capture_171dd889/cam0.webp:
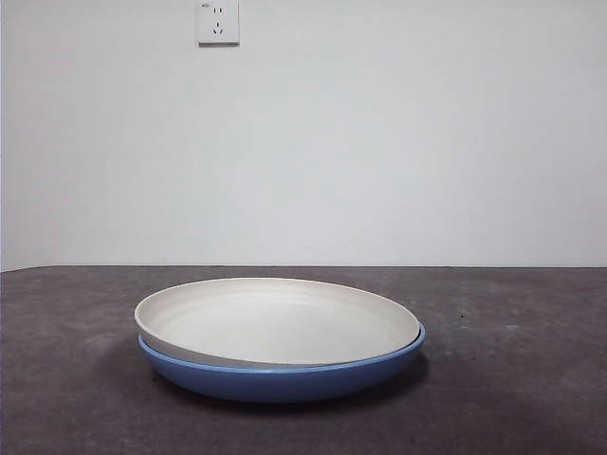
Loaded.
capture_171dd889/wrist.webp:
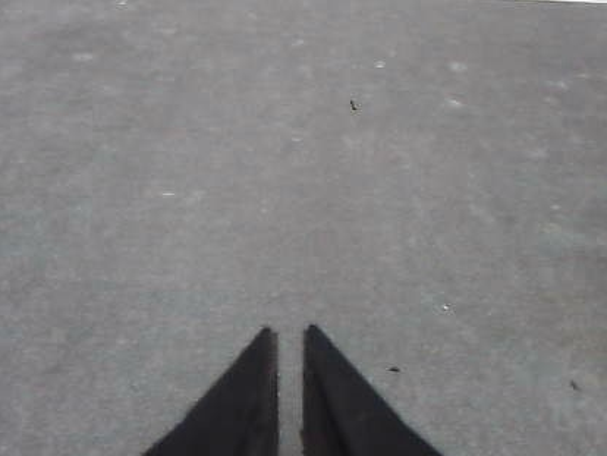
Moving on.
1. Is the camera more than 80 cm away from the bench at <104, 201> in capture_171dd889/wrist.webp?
No
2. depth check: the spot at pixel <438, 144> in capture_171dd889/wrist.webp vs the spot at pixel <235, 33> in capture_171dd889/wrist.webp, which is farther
The spot at pixel <235, 33> in capture_171dd889/wrist.webp
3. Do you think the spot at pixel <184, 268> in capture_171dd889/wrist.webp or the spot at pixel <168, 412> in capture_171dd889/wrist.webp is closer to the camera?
The spot at pixel <168, 412> in capture_171dd889/wrist.webp
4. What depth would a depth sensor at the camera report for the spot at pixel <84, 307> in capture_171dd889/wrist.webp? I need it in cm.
30.0 cm
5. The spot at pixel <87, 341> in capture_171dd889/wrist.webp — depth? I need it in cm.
28.4 cm
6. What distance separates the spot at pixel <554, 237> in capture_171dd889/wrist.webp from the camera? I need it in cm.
36.1 cm
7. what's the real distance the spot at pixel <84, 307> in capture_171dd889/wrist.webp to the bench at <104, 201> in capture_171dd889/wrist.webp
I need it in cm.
8.4 cm
